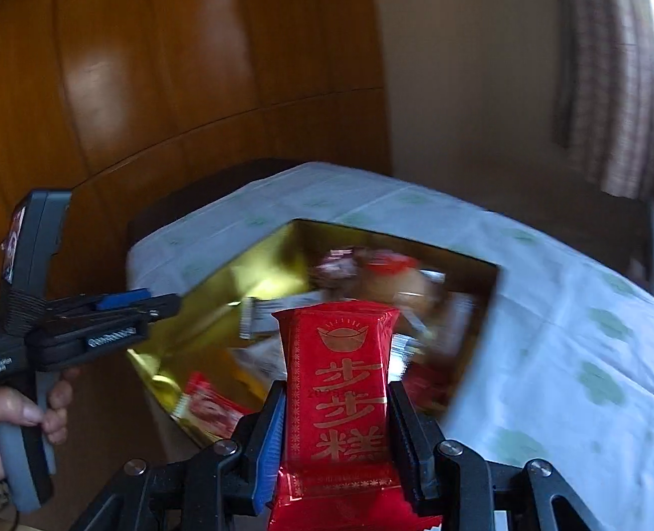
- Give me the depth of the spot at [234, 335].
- about 323 millimetres
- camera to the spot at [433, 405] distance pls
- about 193 millimetres
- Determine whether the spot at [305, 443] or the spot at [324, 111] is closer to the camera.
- the spot at [305, 443]
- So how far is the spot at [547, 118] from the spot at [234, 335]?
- about 1374 millimetres
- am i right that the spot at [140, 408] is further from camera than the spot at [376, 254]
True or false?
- true
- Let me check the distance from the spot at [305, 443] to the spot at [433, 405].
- about 137 millimetres
